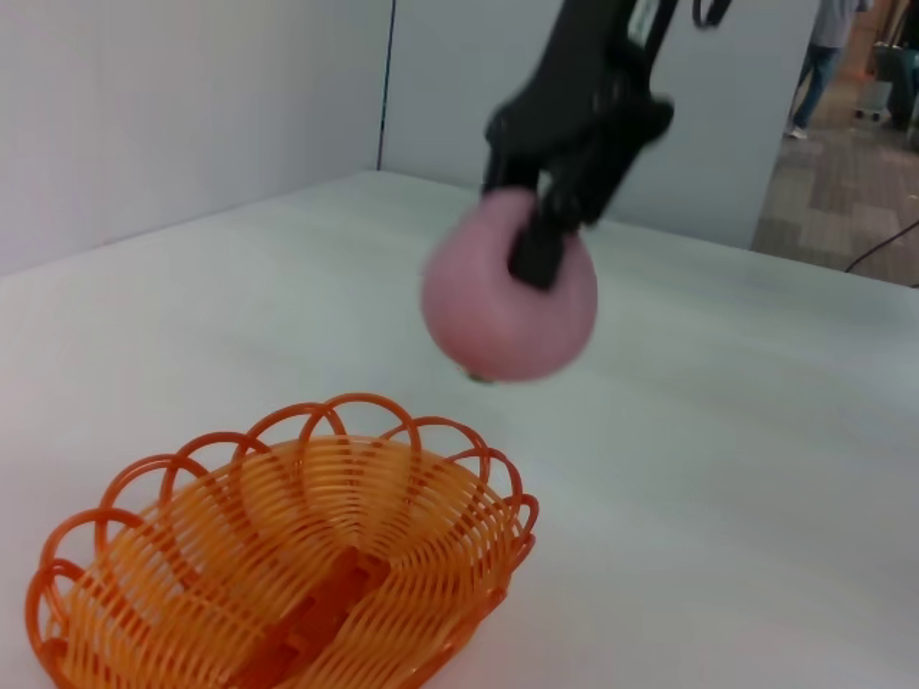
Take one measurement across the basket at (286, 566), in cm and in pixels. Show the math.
Real size ≈ 13.3 cm
Edge pixels: (48, 541), (533, 541)
Size in the image = 533 - 48 = 485 px
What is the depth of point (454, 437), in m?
0.40
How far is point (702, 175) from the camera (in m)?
0.76
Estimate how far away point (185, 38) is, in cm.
56.7
